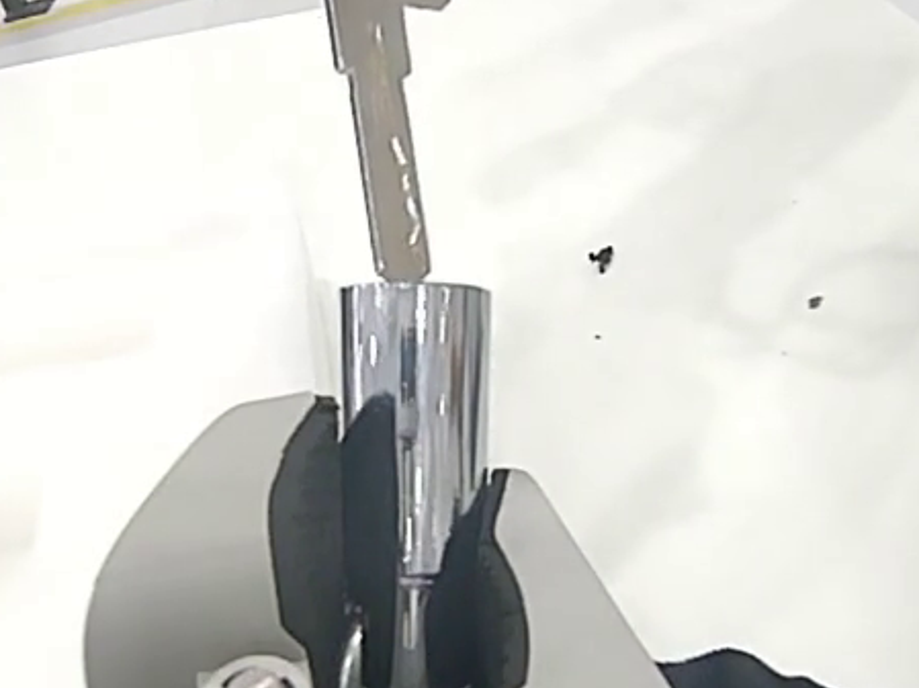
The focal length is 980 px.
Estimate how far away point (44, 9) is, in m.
2.784
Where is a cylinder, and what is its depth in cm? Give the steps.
Pixel: (414, 342)
Edge pixels: (346, 491), (477, 491)
Apparent span = 477 − 346 = 131 px
Real span ≈ 1.6 cm
Depth = focal length × real span / apparent span = 980 × 1.6 / 131 = 12.0 cm
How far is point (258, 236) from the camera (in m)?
0.316
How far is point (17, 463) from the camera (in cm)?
25.9
